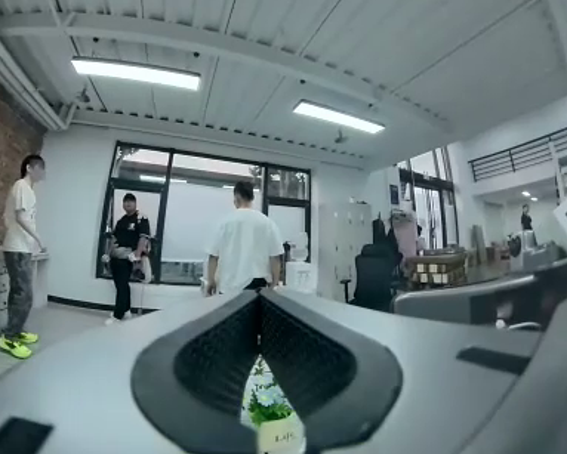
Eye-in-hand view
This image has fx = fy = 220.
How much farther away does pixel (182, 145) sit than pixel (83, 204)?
74 cm
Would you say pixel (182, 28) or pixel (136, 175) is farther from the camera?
Pixel (136, 175)
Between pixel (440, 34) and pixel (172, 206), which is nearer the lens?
Pixel (440, 34)
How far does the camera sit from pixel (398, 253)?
443 cm
